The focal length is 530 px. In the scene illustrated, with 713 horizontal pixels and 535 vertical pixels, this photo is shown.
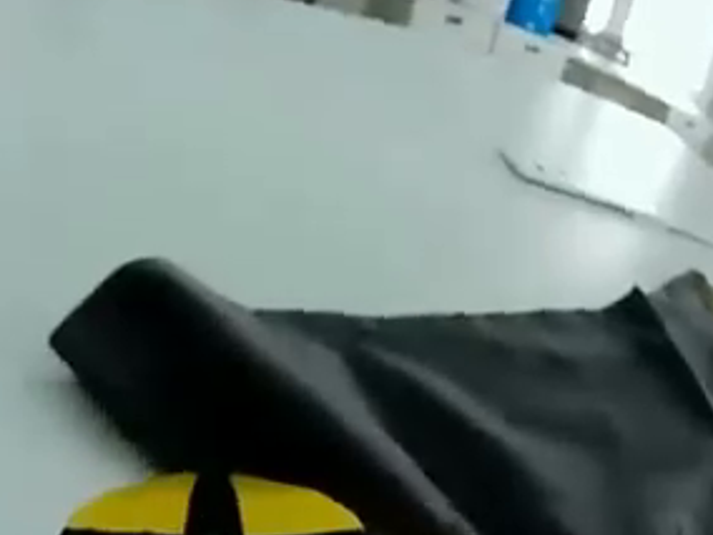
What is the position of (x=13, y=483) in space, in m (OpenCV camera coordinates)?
(-0.080, 0.055, 0.103)

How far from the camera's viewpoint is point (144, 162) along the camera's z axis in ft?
0.809

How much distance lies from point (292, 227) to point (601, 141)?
0.552 m

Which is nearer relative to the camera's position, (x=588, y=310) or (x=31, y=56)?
(x=588, y=310)

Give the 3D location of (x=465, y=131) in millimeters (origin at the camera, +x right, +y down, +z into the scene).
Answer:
(99, -114, 447)

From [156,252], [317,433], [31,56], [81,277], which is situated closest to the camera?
[317,433]

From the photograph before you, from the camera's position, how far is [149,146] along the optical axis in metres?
0.260

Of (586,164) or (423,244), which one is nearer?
(423,244)

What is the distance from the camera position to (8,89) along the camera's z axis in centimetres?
27.4

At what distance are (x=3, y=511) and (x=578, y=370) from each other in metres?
0.195

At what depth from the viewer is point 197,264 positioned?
0.195m

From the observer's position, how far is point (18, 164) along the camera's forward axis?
0.211 m

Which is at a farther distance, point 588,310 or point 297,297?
point 588,310

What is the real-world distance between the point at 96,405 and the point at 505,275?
0.663ft

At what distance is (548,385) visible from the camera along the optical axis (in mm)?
182

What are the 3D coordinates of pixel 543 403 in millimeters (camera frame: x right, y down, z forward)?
(67, 46, 174)

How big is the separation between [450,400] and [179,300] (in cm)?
8.5

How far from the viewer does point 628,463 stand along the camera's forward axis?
16.5 centimetres

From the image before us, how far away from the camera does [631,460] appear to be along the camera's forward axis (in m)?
0.166

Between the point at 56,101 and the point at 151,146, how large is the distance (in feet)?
0.274

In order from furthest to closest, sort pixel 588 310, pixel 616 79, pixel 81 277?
pixel 616 79 → pixel 588 310 → pixel 81 277

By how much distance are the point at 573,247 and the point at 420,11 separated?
2.093m

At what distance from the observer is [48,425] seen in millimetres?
120
